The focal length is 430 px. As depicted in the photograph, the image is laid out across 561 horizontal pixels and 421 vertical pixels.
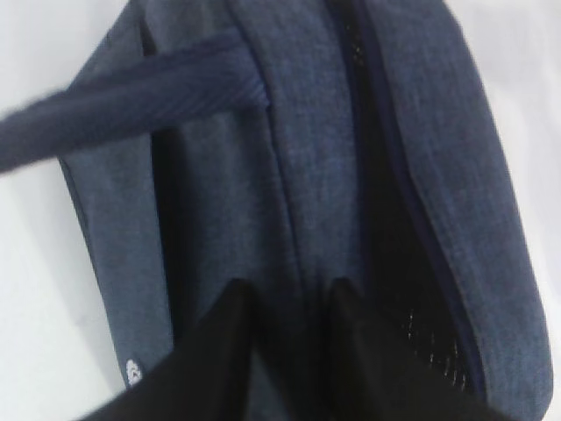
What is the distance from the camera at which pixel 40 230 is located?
23.6 centimetres

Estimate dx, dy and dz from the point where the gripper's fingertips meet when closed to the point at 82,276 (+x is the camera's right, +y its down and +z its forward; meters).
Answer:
(-0.114, 0.010, 0.125)

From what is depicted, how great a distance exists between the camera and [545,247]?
0.511 meters

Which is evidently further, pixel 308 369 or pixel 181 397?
pixel 308 369

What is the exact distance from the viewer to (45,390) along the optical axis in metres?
0.229

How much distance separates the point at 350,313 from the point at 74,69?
0.231 metres

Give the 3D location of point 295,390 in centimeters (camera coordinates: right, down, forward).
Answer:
(0.4, 4.5, 9.9)

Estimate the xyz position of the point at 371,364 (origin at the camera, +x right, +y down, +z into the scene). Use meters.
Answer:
(0.016, 0.030, 0.078)

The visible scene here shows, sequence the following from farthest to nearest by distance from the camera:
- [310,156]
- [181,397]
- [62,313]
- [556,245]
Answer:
[556,245]
[62,313]
[310,156]
[181,397]

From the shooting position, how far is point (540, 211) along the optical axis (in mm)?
511

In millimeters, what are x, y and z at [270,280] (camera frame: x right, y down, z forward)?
(-2, 19, 99)

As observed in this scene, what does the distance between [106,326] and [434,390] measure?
0.729 ft

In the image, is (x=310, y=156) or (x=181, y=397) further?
(x=310, y=156)

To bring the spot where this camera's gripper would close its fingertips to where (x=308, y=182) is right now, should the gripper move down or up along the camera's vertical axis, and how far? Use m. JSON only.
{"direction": "up", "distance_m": 0.038}

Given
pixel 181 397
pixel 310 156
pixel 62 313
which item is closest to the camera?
pixel 181 397

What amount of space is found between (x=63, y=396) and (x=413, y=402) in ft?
0.751

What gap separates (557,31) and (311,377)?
63.4 cm

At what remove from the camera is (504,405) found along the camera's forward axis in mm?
113

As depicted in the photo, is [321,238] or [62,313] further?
[62,313]

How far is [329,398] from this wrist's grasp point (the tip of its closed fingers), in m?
0.024

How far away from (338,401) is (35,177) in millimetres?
208

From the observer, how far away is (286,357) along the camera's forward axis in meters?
0.100

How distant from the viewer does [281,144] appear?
91 mm

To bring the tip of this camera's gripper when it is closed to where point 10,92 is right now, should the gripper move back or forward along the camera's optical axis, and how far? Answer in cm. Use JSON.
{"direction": "forward", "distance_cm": 11.6}

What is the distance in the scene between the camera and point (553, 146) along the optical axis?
0.541 metres

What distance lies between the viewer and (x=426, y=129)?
0.101m

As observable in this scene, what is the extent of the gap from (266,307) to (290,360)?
13 mm
